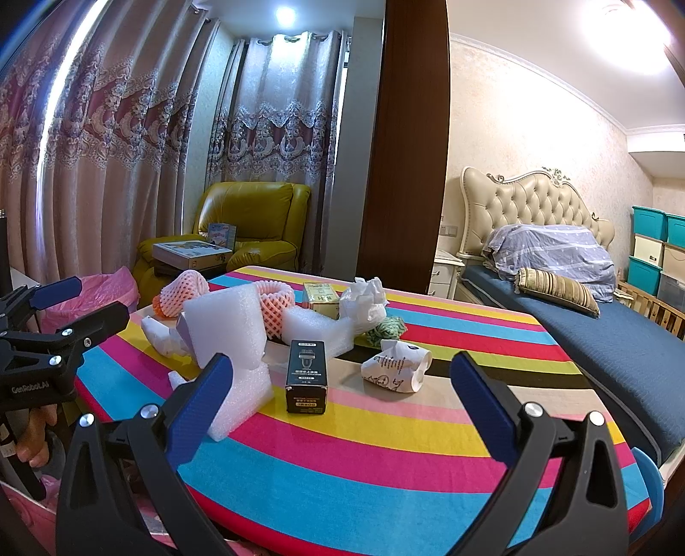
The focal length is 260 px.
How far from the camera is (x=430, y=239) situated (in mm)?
874

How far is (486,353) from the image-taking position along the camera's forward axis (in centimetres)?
37.1

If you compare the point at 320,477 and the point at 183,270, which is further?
the point at 183,270

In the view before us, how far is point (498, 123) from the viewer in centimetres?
166.2

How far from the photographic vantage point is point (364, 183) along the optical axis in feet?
5.30

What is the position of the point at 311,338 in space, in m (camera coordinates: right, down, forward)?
(-0.037, 0.071, 0.320)

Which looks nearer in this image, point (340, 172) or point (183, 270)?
point (183, 270)

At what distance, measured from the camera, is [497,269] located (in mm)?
1517

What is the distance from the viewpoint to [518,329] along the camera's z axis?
465 millimetres

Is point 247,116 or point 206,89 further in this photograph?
point 247,116

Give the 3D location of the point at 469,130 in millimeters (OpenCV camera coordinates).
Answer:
(1049, -1236, 1724)

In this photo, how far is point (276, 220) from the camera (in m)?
1.65

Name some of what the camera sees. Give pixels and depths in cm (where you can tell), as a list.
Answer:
- white plastic bag [363, 300]: 34.1 cm
- gold box [319, 297]: 41.3 cm
- white foam block [227, 329]: 20.5 cm
- crumpled paper cup [395, 368]: 27.7 cm
- bed [599, 325]
- black box [306, 377]: 24.0 cm

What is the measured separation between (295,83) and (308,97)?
0.18m

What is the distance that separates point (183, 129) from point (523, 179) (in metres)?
2.63

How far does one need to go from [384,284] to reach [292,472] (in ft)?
2.62

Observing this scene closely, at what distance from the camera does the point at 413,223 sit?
2.835 feet

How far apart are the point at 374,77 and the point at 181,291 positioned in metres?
1.81
